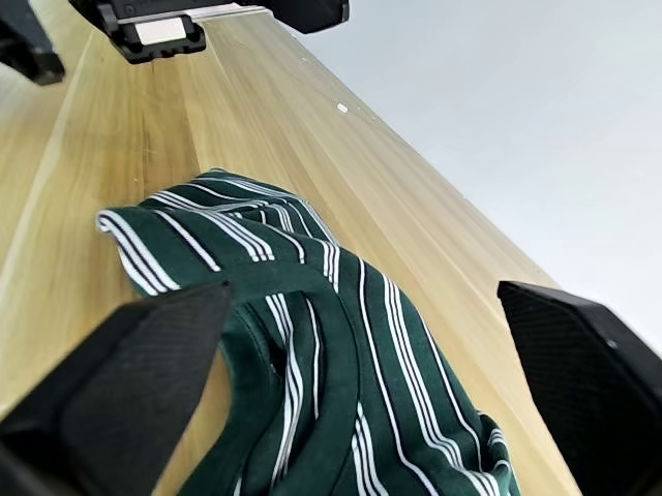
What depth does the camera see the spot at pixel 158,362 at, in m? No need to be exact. 0.07
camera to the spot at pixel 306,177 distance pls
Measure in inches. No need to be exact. 15
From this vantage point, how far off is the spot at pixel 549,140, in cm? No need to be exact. 60
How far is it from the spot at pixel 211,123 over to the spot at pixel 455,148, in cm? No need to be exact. 56
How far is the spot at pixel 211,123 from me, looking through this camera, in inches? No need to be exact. 14
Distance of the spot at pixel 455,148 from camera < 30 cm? No
